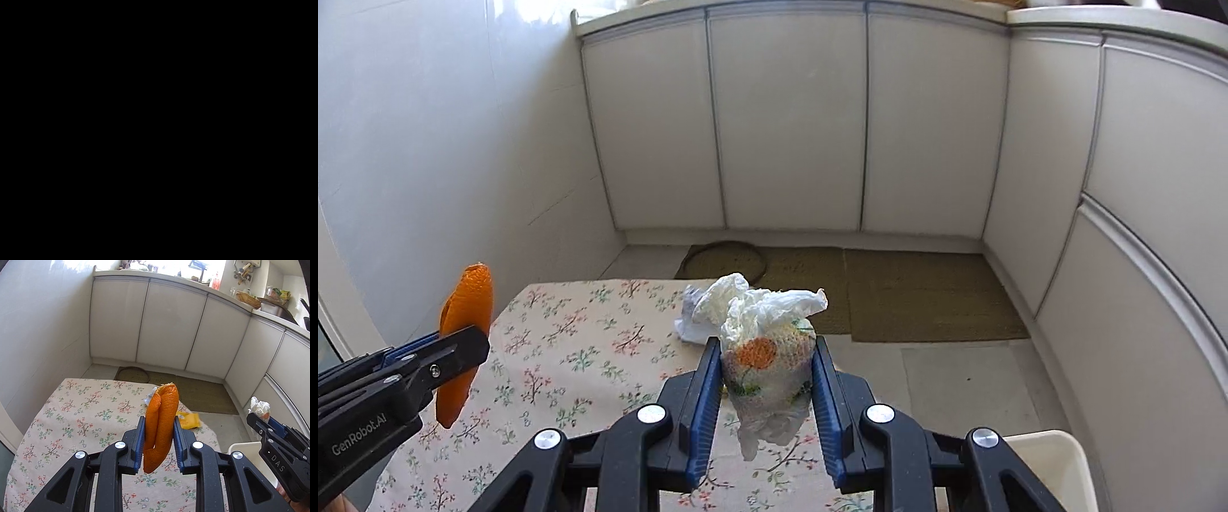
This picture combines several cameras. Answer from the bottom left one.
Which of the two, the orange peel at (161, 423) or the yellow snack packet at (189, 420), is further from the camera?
The yellow snack packet
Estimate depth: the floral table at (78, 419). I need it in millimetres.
333 millimetres
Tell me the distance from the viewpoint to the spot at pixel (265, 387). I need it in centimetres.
60.2 centimetres
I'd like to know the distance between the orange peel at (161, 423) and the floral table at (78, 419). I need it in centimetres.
33.4 centimetres
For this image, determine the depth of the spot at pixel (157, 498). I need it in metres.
0.215 metres
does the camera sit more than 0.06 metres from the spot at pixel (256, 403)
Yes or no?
Yes
